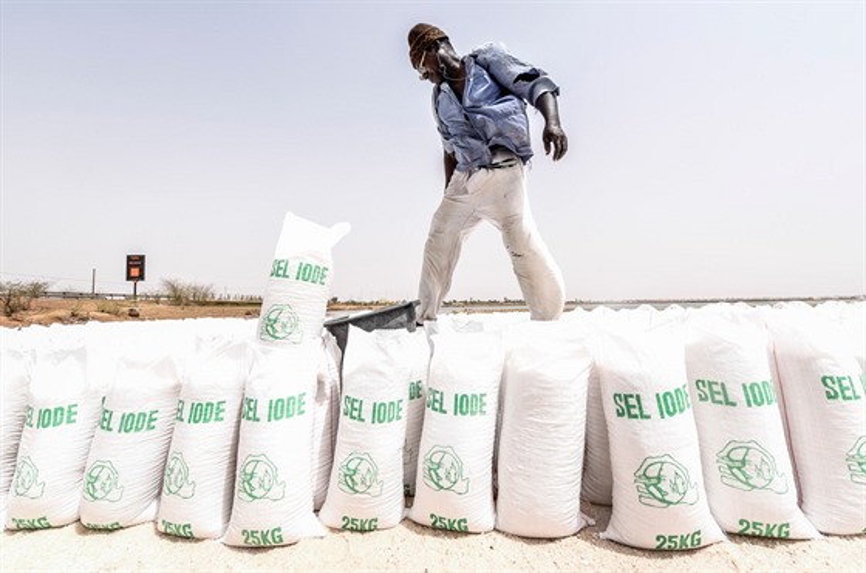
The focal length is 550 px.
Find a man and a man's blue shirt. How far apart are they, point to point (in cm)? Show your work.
Man: at (486, 162), depth ≈ 222.4 cm
Man's blue shirt: at (489, 107), depth ≈ 216.2 cm
Gap in the image plane ≈ 20.7 cm
Depth gap = 222.4 - 216.2 = 6.2 cm
Distance = √(gap in the image plane² + depth gap²) = √(20.7² + 6.2²) = 21.6 cm
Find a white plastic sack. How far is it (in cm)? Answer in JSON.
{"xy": [741, 425], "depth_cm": 138.6}
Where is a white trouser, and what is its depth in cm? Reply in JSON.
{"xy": [514, 229], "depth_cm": 227.6}
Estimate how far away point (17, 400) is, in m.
1.624
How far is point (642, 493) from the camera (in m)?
1.345
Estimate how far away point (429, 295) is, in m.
2.450
